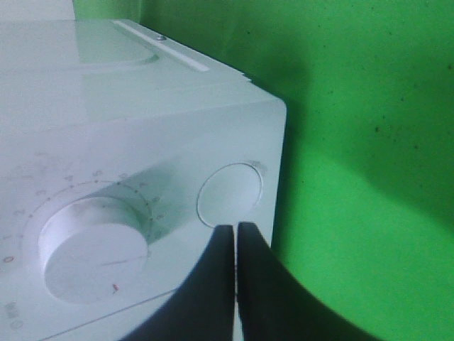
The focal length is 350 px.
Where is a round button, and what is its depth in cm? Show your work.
Position in the image: (230, 194)
Edge pixels: (205, 223), (253, 167)
Apparent size = √((253 − 205)² + (223 − 167)²) = 74 px
Actual size ≈ 3.4 cm
Depth = focal length × actual size ÷ apparent size = 350 × 3.4 ÷ 74 = 16.1 cm
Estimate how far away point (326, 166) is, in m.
0.168
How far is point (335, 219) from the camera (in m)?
0.170
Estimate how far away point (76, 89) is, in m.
0.154
